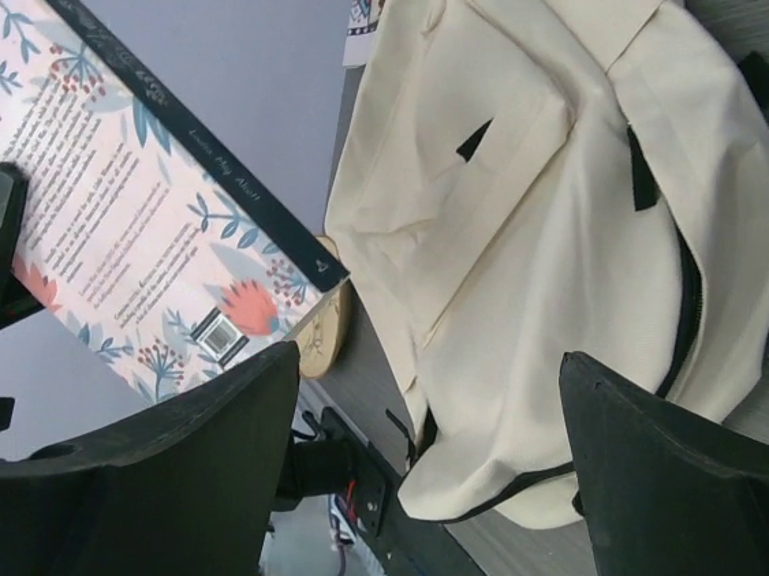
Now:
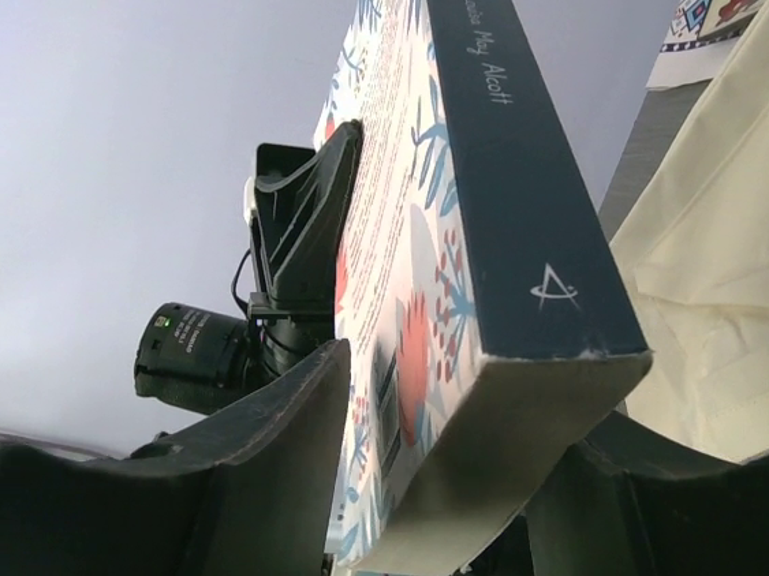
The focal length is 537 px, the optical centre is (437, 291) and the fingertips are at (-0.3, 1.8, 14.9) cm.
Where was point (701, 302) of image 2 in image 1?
[395, 228]
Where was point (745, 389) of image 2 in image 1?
[419, 275]
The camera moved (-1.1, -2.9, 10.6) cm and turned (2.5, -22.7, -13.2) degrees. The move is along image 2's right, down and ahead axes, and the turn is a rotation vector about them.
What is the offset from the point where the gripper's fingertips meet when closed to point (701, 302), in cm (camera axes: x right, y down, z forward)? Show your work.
In image 1: (395, 228)
Lens distortion: small
Corrected for the turn = (395, 228) rotated by (-2.5, 22.7, 13.2) degrees = (626, 266)
Disparity in x = 626 - 701 = -75 px
Pixels from centre = 626 - 437 = 189 px
Depth = (focal length * move right - pixels from centre * move ahead) / disparity = (537 * (-1.1) - 189 * 10.6) / (-75) = (-590.7 - 2003.4) / (-75) = -2594.1 / (-75) = 34.6 cm
Right of the camera = (x - centre x) * depth / focal length = (701 - 437) * 34.6 / 537 = 17.0 cm
Down from the camera = (y - centre y) * depth / focal length = (302 - 291) * 34.6 / 537 = 0.7 cm
From the fingertips = (right, down, depth) - fingertips = (17.0, 0.7, 34.6) - (-0.3, 1.8, 14.9) = (17.3, -1.1, 19.7) cm
Is that point where the fingertips would close? no
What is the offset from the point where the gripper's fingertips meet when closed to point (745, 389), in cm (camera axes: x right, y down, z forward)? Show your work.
In image 1: (419, 275)
Lens distortion: small
Corrected for the turn = (419, 275) rotated by (-2.5, 22.7, 13.2) degrees = (640, 320)
Disparity in x = 640 - 745 = -105 px
Pixels from centre = 640 - 437 = 203 px
Depth = (focal length * move right - pixels from centre * move ahead) / disparity = (537 * (-1.1) - 203 * 10.6) / (-105) = (-590.7 - 2151.8) / (-105) = -2742.5 / (-105) = 26.1 cm
Right of the camera = (x - centre x) * depth / focal length = (745 - 437) * 26.1 / 537 = 15.0 cm
Down from the camera = (y - centre y) * depth / focal length = (389 - 291) * 26.1 / 537 = 4.8 cm
From the fingertips = (right, down, depth) - fingertips = (15.0, 4.8, 26.1) - (-0.3, 1.8, 14.9) = (15.3, 3.0, 11.2) cm
Is that point where the fingertips would close? no
